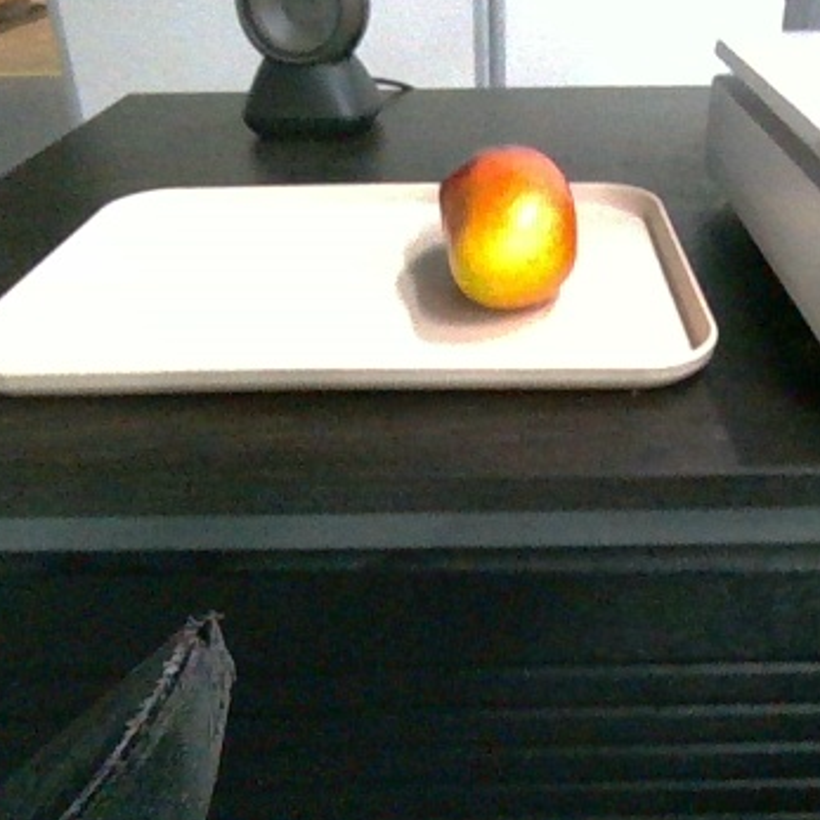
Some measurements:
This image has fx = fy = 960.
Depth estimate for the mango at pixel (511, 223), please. 39.3 cm
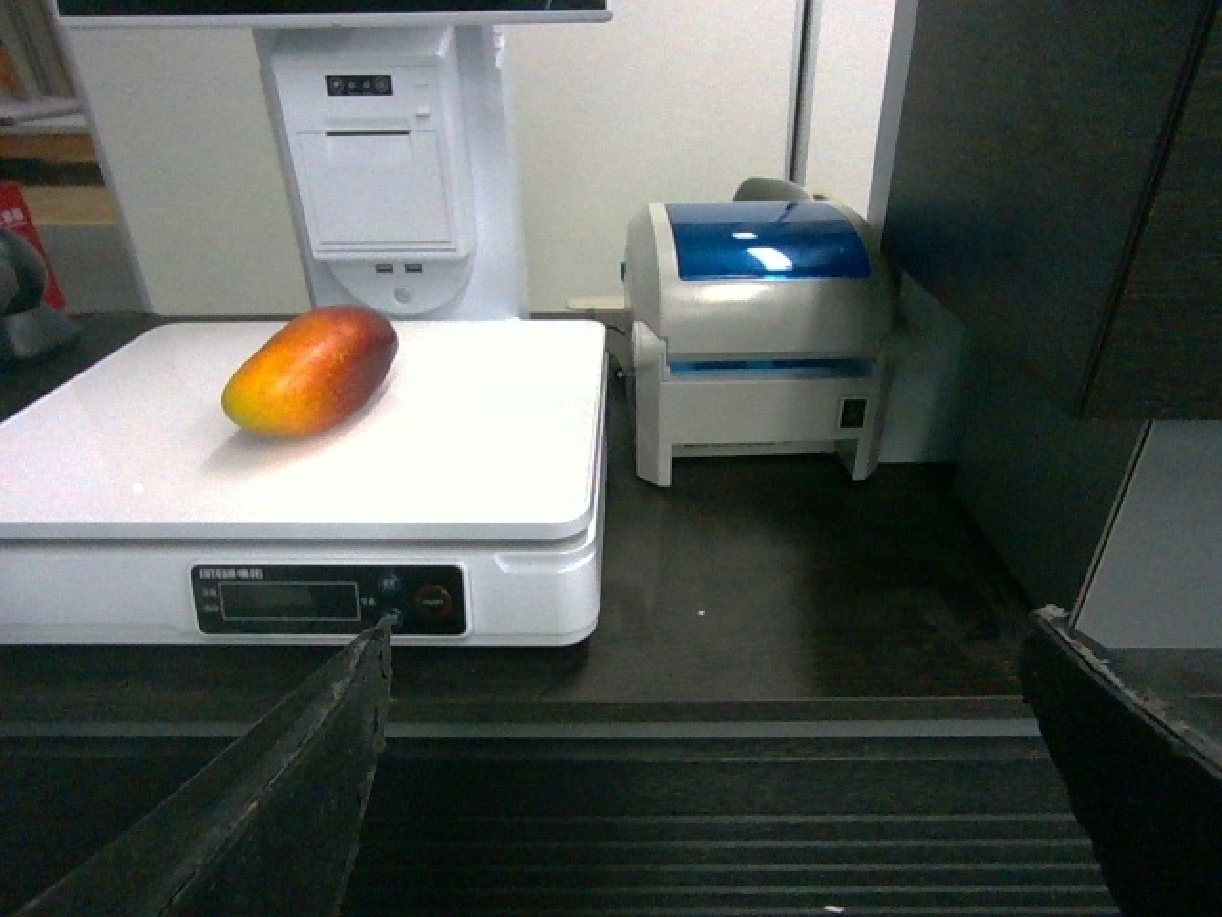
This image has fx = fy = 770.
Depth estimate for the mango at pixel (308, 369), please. 40.9 cm
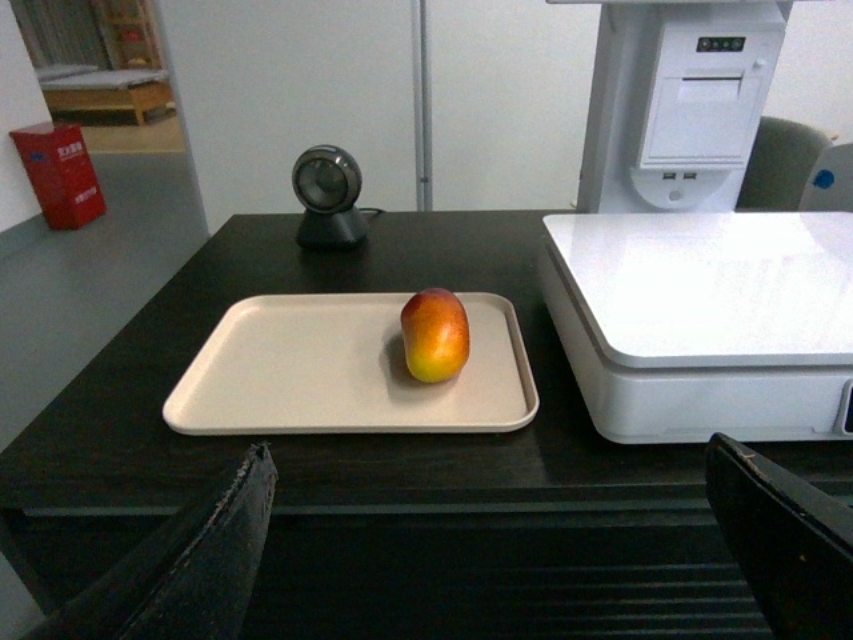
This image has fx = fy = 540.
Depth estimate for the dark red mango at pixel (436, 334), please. 44.7 cm
